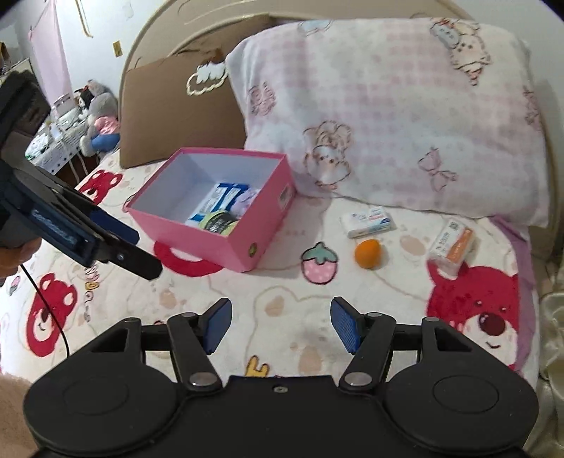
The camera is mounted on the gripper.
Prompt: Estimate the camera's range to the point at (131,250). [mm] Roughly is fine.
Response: I'd say 165 millimetres.

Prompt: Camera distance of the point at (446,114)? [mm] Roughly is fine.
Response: Its depth is about 343 millimetres.

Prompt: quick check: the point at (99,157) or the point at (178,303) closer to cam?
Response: Looks like the point at (178,303).

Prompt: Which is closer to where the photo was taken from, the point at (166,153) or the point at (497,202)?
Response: The point at (497,202) is closer.

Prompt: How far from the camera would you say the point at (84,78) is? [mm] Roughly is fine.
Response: 1065 millimetres, roughly.

